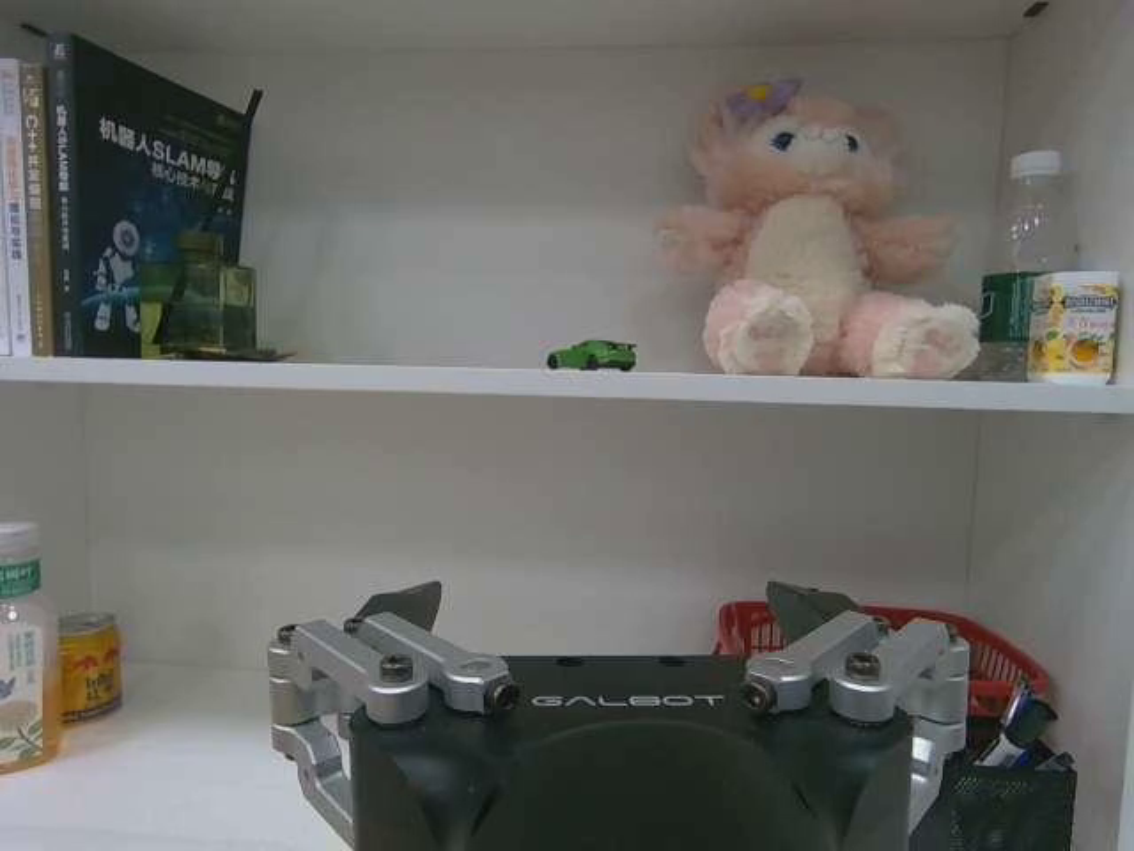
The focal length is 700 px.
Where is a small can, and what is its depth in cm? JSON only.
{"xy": [82, 665], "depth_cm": 64.8}
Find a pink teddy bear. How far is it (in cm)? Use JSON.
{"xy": [814, 240], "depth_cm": 57.0}
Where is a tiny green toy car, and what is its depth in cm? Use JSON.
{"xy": [594, 355], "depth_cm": 53.6}
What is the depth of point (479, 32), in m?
0.661
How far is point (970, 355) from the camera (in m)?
0.501
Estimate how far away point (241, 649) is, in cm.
78.7
